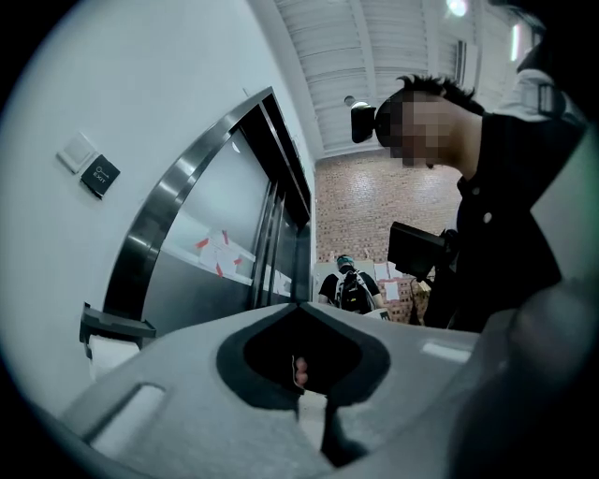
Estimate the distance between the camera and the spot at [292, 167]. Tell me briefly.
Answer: Roughly 7.3 feet.
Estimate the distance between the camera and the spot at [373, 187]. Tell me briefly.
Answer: Roughly 11.0 feet.
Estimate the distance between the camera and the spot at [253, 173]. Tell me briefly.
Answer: Roughly 4.2 feet.
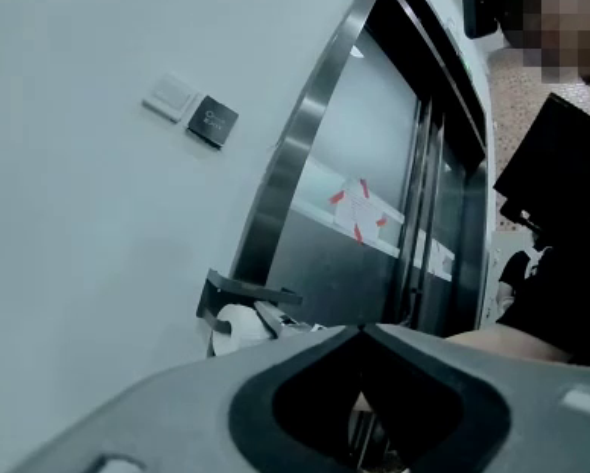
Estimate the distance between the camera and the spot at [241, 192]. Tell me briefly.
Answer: Roughly 1.8 feet.
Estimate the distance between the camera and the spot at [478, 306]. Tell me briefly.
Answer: Roughly 4.8 feet.
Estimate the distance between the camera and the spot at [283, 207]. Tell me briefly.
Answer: Roughly 1.8 feet.
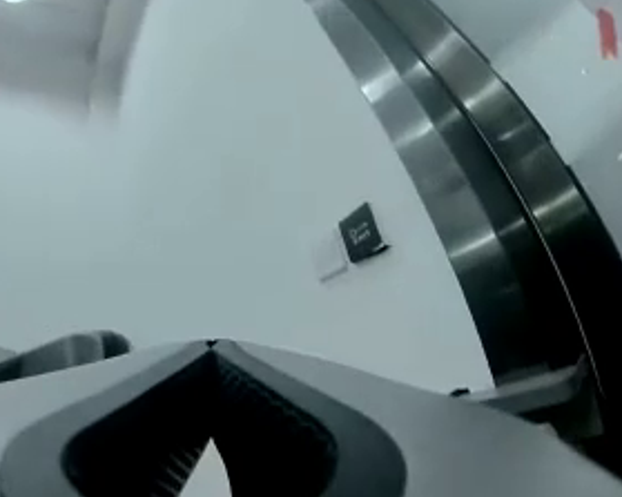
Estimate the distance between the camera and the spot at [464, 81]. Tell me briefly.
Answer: Roughly 2.2 feet.
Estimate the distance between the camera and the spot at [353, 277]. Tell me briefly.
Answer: Roughly 2.2 feet.
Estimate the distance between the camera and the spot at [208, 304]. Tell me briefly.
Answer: Roughly 3.9 feet.
